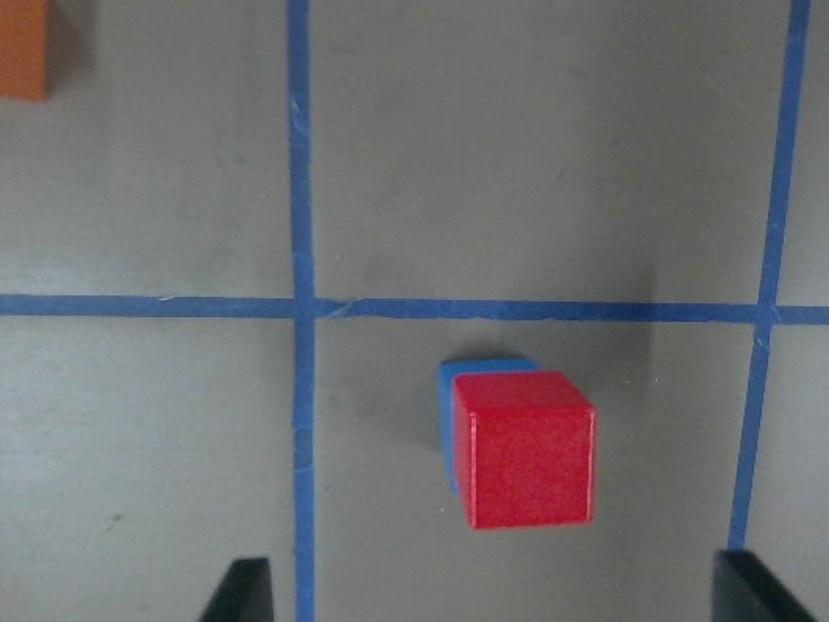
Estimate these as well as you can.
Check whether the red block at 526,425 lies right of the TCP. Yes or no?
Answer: Yes
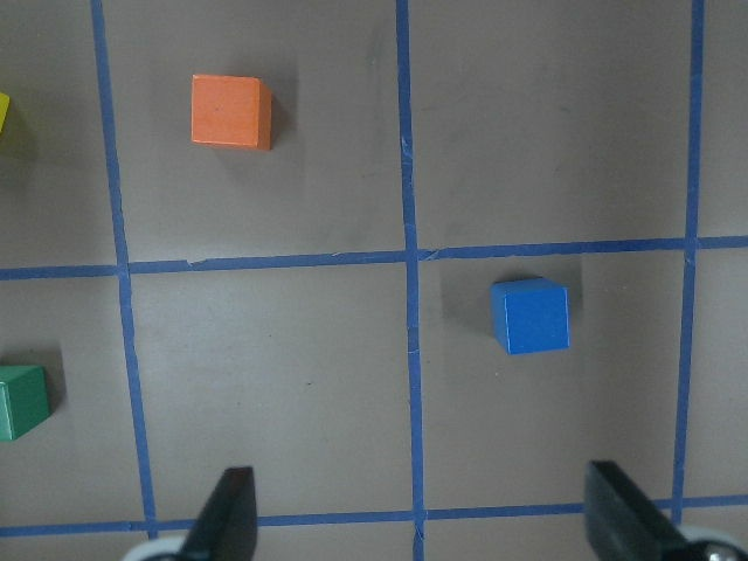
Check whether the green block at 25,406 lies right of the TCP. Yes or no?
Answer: No
